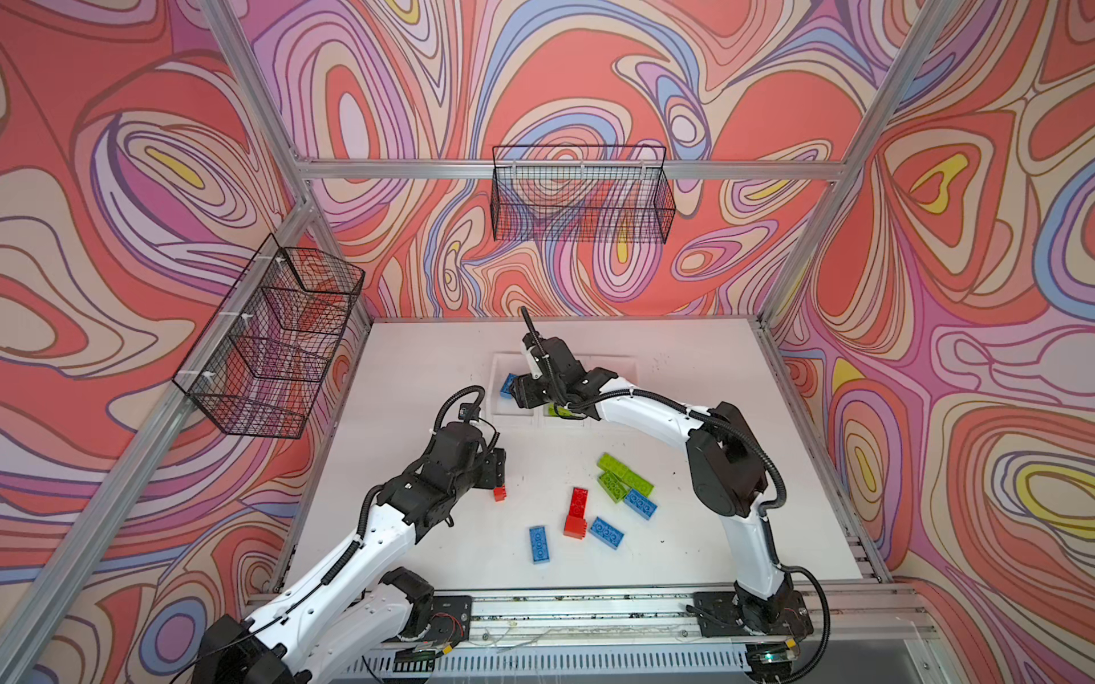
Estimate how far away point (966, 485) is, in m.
0.67
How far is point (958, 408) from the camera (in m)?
0.68
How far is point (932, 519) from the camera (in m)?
0.73
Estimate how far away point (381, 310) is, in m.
1.25
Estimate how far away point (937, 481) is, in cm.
72.2
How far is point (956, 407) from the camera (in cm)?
68.7
